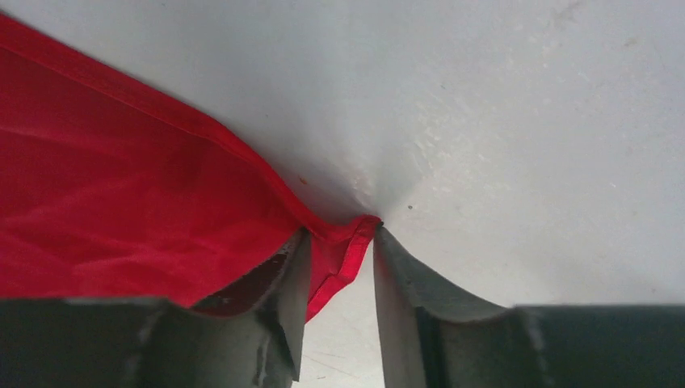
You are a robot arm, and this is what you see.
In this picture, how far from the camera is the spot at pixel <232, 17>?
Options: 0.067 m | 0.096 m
0.096 m
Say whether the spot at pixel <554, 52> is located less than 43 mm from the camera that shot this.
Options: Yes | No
No
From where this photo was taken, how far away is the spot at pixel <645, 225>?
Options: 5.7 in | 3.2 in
5.7 in
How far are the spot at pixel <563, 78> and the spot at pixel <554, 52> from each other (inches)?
0.4 in
